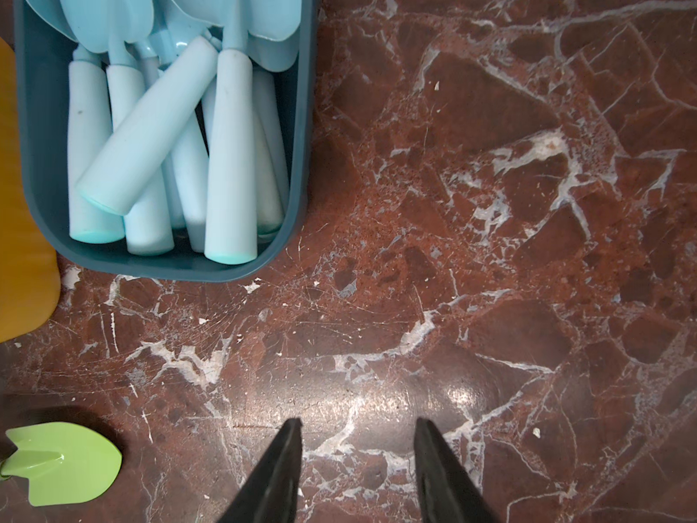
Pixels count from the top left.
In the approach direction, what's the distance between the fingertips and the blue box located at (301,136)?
10.5 cm
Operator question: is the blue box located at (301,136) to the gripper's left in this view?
Yes
